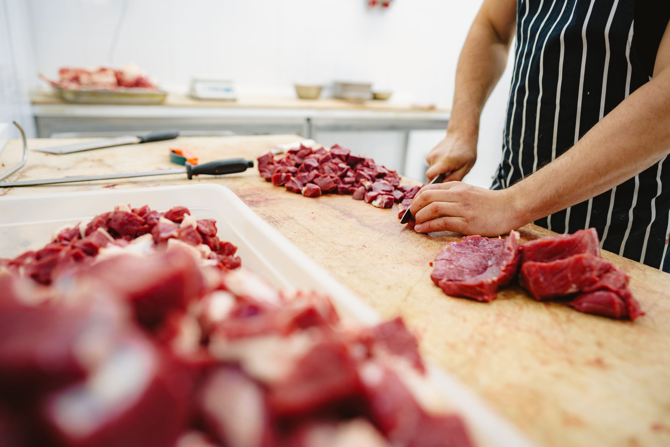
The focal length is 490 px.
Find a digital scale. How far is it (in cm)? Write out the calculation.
Location: (213, 90)
Endpoints: (191, 88), (234, 92)
Size in pixels = sqrt((234 - 191)^2 + (92 - 88)^2) = 43 px
True size: about 17.9 cm
Distance from the camera = focal length * true size / size in pixels = 490 * 17.9 / 43 = 204.0 cm
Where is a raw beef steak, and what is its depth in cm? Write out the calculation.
Location: (477, 266)
Endpoints: (432, 279), (518, 253)
Size in pixels = sqrt((518 - 432)^2 + (279 - 253)^2) = 90 px
True size: about 13.0 cm
Distance from the camera = focal length * true size / size in pixels = 490 * 13.0 / 90 = 70.8 cm
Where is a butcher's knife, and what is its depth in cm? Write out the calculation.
Location: (112, 142)
Endpoints: (34, 150), (177, 133)
Size in pixels = sqrt((177 - 34)^2 + (150 - 133)^2) = 144 px
True size: about 38.0 cm
Distance from the camera = focal length * true size / size in pixels = 490 * 38.0 / 144 = 129.3 cm
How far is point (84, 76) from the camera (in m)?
1.802
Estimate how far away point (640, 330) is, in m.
0.637
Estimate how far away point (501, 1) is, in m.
1.209
